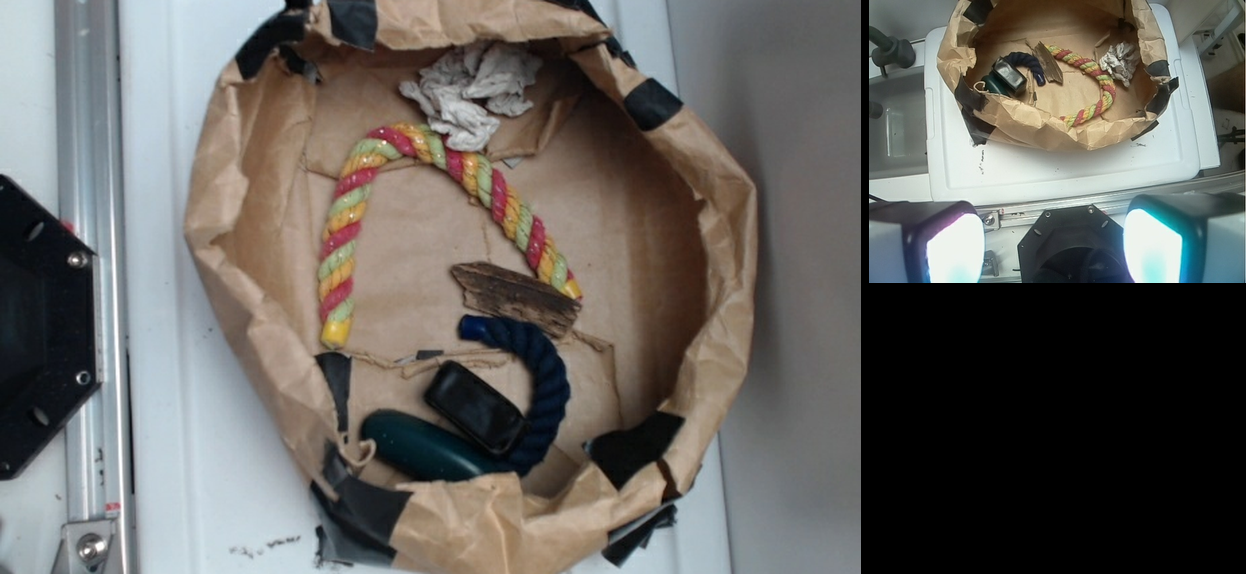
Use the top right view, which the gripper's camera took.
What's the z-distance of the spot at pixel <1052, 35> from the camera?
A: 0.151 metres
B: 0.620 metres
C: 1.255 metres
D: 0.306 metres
D

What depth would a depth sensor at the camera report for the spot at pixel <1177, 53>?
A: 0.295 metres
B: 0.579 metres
A

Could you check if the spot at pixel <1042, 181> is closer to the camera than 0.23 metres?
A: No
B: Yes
A

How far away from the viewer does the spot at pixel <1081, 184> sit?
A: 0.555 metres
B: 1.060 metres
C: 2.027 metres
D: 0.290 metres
D

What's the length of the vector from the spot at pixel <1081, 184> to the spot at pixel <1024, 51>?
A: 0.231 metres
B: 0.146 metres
A

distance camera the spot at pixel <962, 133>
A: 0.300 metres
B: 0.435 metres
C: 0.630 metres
A

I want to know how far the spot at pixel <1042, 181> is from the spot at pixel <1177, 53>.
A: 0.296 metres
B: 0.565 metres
A

